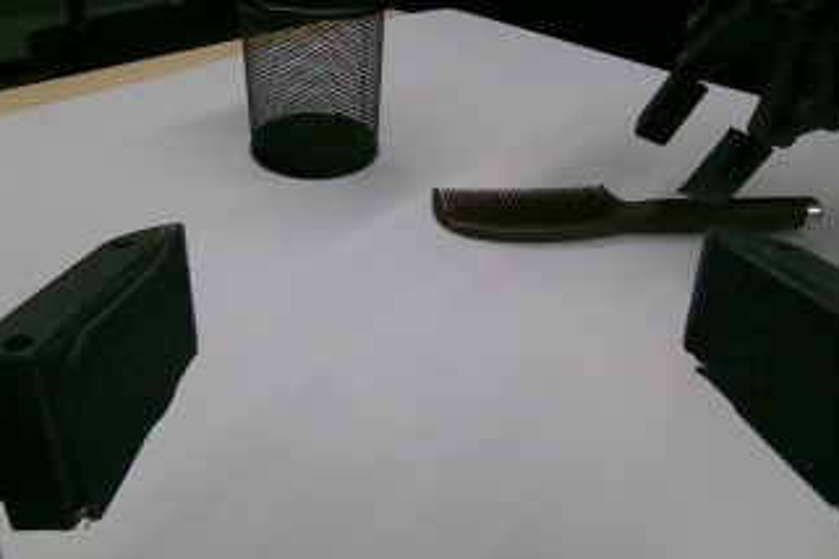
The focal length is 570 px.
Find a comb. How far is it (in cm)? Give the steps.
Position in the image: (534, 215)
Endpoints: (435, 216), (822, 209)
Apparent span = √((822 - 435)² + (216 - 209)²) = 387 px
Actual span ≈ 22.5 cm
Depth = focal length × actual span / apparent span = 570 × 22.5 / 387 = 33.1 cm
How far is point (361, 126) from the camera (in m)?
0.34
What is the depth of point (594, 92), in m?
0.50
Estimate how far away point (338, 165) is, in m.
0.34
